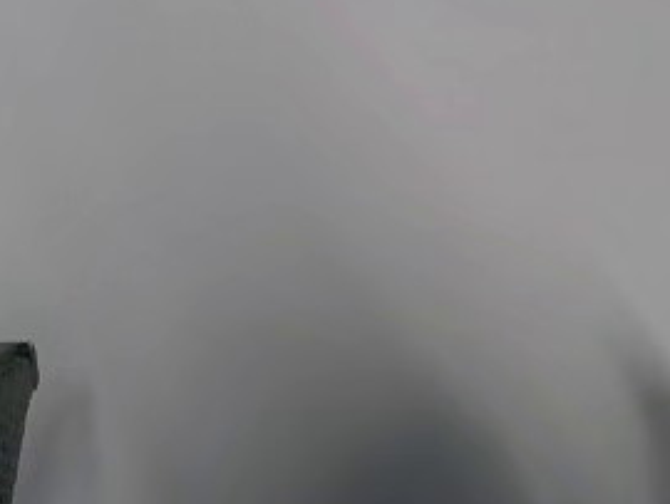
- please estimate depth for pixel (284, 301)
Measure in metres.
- 0.126 m
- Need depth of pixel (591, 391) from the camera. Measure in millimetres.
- 121 mm
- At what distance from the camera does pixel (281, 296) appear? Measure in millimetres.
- 126 mm
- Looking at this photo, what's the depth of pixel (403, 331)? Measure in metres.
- 0.124 m
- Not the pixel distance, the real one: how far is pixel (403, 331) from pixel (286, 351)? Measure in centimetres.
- 1.5 cm
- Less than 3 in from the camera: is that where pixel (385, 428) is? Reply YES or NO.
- NO
